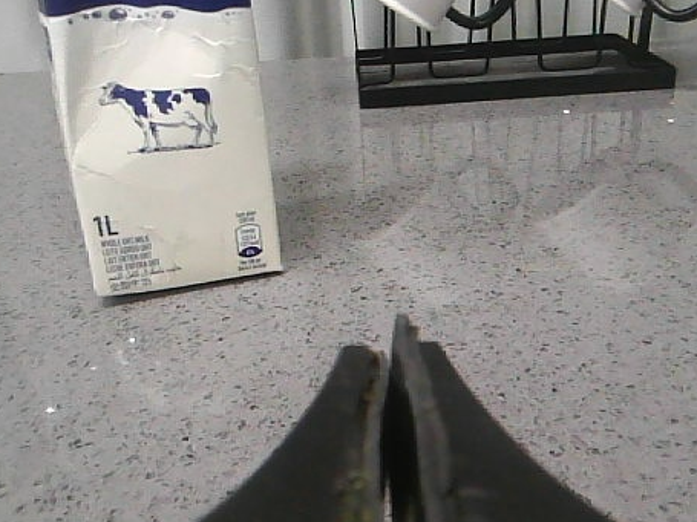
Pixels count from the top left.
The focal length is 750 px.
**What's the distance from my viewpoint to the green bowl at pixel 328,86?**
I can't answer that: there isn't a green bowl in the photo.

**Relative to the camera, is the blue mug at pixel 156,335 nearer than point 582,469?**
I can't tell, because I don't see any blue mug.

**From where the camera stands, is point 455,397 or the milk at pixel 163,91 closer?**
Point 455,397 is nearer the lens.

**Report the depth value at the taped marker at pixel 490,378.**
I don't see the taped marker anywhere in the frame.

